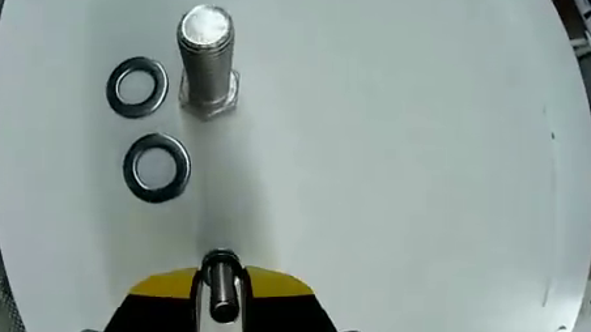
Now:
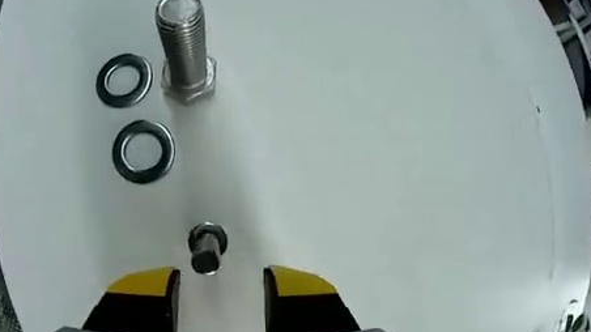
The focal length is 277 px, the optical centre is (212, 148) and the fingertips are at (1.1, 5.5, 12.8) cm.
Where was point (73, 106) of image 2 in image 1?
[82, 113]
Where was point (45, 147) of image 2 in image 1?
[51, 154]
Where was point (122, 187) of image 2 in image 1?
[133, 203]
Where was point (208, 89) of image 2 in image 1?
[230, 106]
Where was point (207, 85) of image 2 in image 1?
[228, 101]
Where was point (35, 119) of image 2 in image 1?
[41, 123]
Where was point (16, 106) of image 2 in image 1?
[20, 107]
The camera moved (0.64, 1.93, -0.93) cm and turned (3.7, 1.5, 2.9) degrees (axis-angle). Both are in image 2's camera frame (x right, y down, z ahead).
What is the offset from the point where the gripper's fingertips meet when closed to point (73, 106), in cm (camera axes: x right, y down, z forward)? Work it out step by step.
Match in image 1: (82, 113)
Lens distortion: significant, but it mostly cancels in the depth
With the camera's turn undone = (82, 113) rotated by (-3.7, -1.5, -2.9) degrees = (73, 138)
Shift in y = 138 - 106 = 32 px
Pixels from centre = 138 - 148 = -10 px
Depth = (focal length * move down - pixels from centre * move ahead) / shift = (277 * 1.93 - (-10) * (-0.93)) / 32 = (534.61 - 9.3) / 32 = 525.31 / 32 = 16.4 cm
Right of the camera: about -9.1 cm
Down from the camera: about -2.7 cm
From the fingertips = (right, down, depth) - fingertips = (-9.1, -2.7, 16.4) - (1.1, 5.5, 12.8) = (-10.2, -8.2, 3.6) cm
Between the fingers? no
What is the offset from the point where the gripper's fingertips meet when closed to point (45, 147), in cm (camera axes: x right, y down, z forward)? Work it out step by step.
Match in image 1: (51, 154)
Lens distortion: too large to triangulate
Depth: about 15.3 cm
Right of the camera: about -10.7 cm
Down from the camera: about -0.1 cm
From the fingertips = (right, down, depth) - fingertips = (-10.7, -0.1, 15.3) - (1.1, 5.5, 12.8) = (-11.8, -5.6, 2.5) cm
Between the fingers? no
